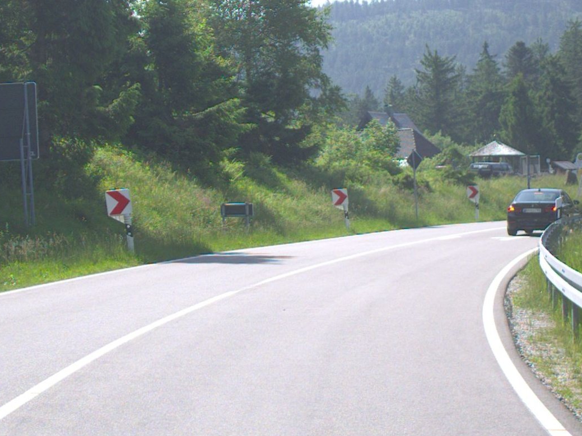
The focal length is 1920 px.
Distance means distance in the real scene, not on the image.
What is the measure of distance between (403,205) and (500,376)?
199 feet

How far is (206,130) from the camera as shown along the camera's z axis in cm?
6091

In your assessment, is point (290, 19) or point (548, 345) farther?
point (290, 19)

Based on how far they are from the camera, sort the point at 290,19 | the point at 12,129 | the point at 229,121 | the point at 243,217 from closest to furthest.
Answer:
the point at 12,129 < the point at 243,217 < the point at 229,121 < the point at 290,19

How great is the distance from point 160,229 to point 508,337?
92.0 ft

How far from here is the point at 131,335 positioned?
760 inches

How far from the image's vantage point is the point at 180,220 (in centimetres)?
5039

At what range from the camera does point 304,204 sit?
65922 millimetres

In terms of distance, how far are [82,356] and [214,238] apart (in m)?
28.6

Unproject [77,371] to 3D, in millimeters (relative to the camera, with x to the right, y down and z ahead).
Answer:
(-1755, 1251, 15702)

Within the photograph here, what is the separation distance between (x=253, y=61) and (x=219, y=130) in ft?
53.1

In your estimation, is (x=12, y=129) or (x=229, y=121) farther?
(x=229, y=121)

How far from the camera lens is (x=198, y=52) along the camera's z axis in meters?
62.8

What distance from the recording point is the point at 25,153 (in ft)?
132

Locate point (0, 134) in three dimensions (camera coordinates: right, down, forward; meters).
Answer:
(-6.06, -1.73, 39.88)

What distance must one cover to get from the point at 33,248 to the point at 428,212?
42.8 meters

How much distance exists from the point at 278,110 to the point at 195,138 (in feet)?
53.2

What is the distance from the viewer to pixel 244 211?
180 ft

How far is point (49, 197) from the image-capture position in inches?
1720

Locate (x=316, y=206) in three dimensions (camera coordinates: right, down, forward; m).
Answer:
(0.85, -0.39, 65.82)

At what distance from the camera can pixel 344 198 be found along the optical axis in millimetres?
69939

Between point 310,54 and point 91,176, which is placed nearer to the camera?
point 91,176

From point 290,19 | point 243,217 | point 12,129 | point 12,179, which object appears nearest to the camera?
point 12,129
